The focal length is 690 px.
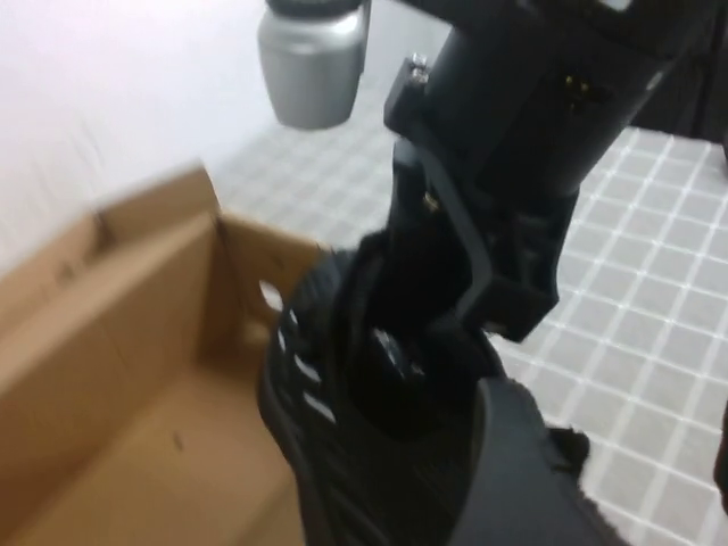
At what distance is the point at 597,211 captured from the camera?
2.304 feet

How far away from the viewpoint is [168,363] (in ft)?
1.889

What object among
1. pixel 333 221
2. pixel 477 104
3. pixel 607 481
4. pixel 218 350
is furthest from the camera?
pixel 333 221

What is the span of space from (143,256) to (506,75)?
421mm

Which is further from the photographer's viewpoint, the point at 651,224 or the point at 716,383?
the point at 651,224

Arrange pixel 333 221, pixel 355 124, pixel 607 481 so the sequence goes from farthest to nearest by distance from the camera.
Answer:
pixel 355 124, pixel 333 221, pixel 607 481

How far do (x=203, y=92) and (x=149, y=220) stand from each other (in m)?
0.210

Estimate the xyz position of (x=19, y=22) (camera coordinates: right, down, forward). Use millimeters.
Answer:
(-281, -221, 575)

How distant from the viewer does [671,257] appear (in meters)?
0.643

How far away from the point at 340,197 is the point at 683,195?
355 millimetres

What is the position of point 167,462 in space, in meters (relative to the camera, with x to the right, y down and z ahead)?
(-0.150, 0.136, 0.541)

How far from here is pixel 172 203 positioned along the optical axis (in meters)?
0.602

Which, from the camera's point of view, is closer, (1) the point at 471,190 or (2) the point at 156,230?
(1) the point at 471,190

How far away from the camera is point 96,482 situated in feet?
1.751

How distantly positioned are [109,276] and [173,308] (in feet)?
0.189

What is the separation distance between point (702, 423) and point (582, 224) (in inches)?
9.45

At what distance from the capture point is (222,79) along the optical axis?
2.616ft

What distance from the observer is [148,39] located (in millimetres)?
691

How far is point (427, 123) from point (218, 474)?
0.385 metres

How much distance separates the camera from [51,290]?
67.4cm

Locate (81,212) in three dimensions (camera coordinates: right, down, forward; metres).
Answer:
(-0.276, -0.076, 0.689)

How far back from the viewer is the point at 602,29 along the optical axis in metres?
0.174

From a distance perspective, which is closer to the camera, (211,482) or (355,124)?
(211,482)
